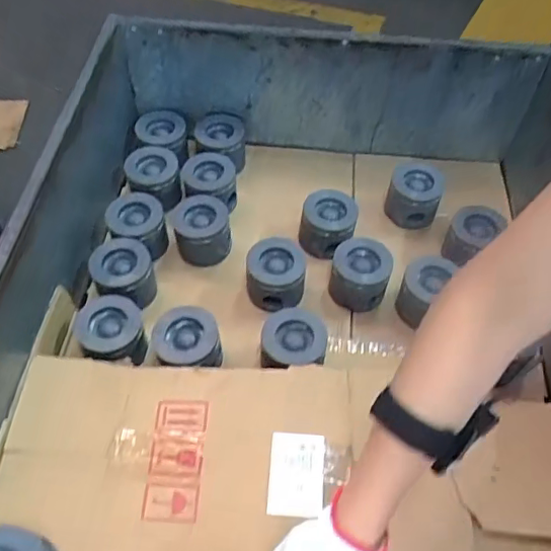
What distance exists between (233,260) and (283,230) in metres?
0.153

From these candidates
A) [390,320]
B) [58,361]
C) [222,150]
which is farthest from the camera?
[222,150]

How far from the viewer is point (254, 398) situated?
70.8cm

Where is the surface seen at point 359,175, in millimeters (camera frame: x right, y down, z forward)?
(165, -197, 1119)

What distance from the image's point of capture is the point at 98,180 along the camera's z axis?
1.024 m

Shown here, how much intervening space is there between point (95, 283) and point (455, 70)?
676 mm

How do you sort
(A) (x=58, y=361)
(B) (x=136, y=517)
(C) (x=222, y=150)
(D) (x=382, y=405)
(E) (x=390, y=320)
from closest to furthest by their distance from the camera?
(D) (x=382, y=405)
(B) (x=136, y=517)
(A) (x=58, y=361)
(E) (x=390, y=320)
(C) (x=222, y=150)

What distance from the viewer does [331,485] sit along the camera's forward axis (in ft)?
2.139

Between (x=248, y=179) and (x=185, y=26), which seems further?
(x=248, y=179)

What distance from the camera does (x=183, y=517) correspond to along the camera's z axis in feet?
2.061

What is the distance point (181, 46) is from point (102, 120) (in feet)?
0.616

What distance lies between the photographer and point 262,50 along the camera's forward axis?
3.104 ft

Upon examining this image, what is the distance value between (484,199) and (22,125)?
144.4 cm

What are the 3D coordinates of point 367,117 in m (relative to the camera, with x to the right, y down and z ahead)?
(0.179, -0.307, 1.105)

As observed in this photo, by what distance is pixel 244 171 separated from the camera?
1.105 meters

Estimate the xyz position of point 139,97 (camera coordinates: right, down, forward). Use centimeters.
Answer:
(-24.3, -31.7, 101.2)

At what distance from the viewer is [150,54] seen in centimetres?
95.6

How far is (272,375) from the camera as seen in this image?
2.383ft

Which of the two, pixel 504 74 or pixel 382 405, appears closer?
pixel 382 405

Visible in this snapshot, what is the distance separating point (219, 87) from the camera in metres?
1.009

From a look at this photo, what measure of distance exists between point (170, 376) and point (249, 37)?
55.9 cm

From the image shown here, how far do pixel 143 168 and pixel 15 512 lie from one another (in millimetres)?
571

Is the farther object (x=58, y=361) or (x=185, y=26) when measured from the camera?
(x=185, y=26)
